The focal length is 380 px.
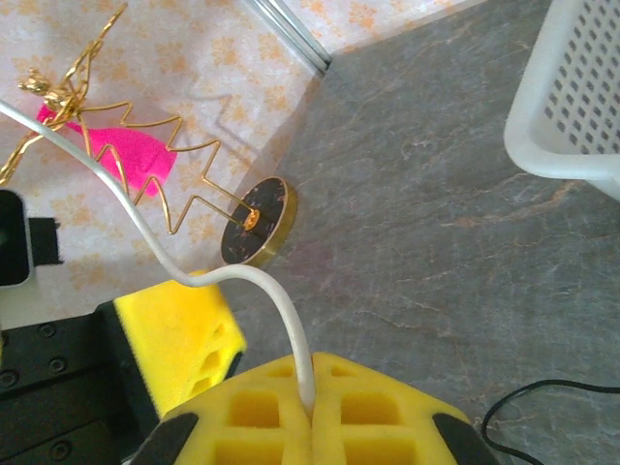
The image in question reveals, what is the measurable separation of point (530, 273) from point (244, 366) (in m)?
0.331

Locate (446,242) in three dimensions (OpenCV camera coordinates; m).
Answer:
(0.120, 0.012, 0.342)

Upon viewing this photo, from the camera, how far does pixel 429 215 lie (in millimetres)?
371

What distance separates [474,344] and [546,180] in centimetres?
14.5

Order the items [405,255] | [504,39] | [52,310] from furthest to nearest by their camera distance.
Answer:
1. [52,310]
2. [504,39]
3. [405,255]

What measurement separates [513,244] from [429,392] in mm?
133

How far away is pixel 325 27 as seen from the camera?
0.685 m

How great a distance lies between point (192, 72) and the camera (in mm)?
628

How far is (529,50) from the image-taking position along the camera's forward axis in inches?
15.02

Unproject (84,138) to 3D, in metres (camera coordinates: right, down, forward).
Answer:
(-0.310, -0.124, 0.508)

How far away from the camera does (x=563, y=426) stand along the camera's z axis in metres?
0.224

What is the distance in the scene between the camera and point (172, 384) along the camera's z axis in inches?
5.26

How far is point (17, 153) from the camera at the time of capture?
0.453 meters

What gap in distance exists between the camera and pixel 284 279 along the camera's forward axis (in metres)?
0.485

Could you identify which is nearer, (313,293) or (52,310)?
(313,293)

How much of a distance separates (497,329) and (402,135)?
0.263 m

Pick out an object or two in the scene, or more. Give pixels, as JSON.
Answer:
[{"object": "white cable", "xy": [236, 275]}]

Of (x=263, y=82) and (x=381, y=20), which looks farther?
(x=263, y=82)
